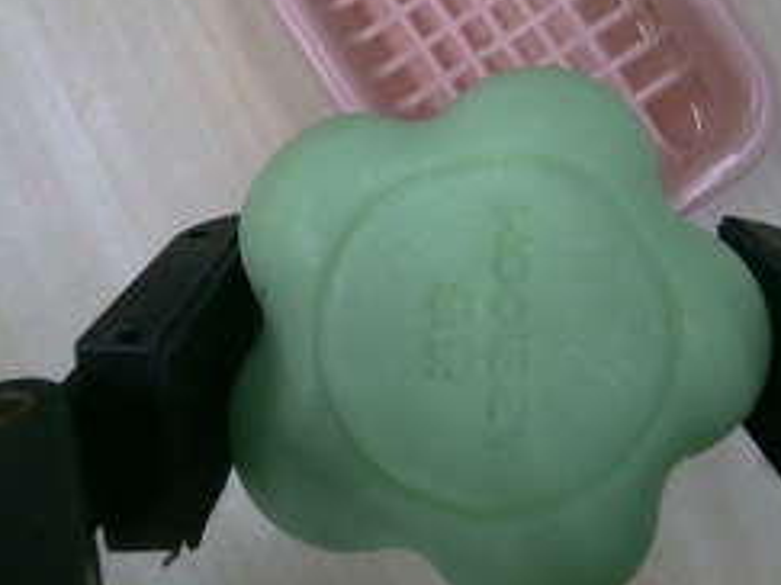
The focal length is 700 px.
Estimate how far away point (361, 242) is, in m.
0.073
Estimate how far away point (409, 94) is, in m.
0.174
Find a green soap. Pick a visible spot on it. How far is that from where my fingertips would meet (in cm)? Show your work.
Where the fingertips would meet: pixel (472, 246), depth ≈ 11.2 cm
Green soap: pixel (509, 355), depth ≈ 7.1 cm
Ahead = object depth − fingertip depth = 7.1 − 11.2 = -4.1 cm
Right of the fingertips ≈ 0.1 cm
Down from the fingertips ≈ 0.9 cm
Straight-line distance = √(ahead² + right² + down²) = √((-4.1)² + 0.1² + 0.9²) = 4.2 cm
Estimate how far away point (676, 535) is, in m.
0.180
